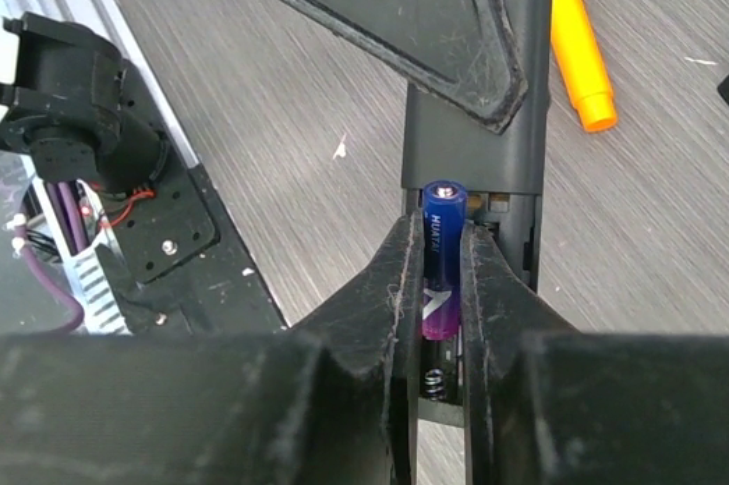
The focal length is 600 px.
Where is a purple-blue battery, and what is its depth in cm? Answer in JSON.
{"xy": [445, 195], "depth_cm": 13.9}
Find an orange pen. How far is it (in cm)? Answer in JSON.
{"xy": [572, 35], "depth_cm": 45.9}
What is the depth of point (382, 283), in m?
0.10
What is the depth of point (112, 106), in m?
0.39
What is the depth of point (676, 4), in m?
0.49
